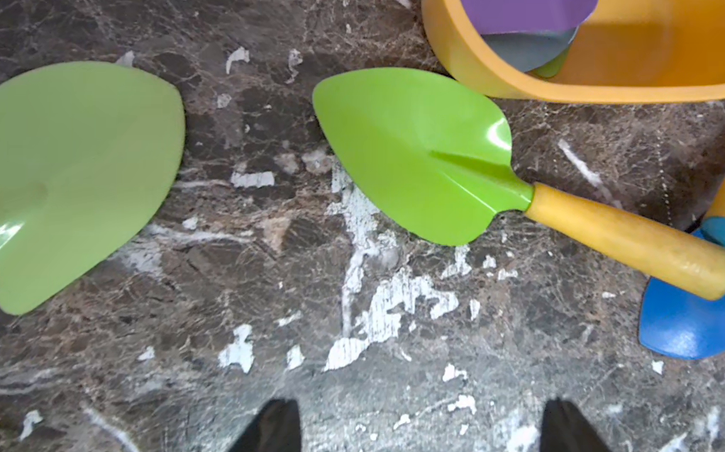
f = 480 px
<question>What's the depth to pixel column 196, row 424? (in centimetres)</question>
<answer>22.5cm, roughly.</answer>
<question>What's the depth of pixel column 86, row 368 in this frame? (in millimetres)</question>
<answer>Pixel column 86, row 368 sits about 219mm away.</answer>
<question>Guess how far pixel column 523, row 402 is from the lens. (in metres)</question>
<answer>Its depth is about 0.244m.</answer>
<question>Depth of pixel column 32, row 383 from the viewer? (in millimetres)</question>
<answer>Maybe 217mm.</answer>
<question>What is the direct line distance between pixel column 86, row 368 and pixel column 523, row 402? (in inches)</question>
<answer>The distance is about 7.7in.</answer>
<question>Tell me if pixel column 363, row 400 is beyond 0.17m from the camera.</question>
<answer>Yep</answer>
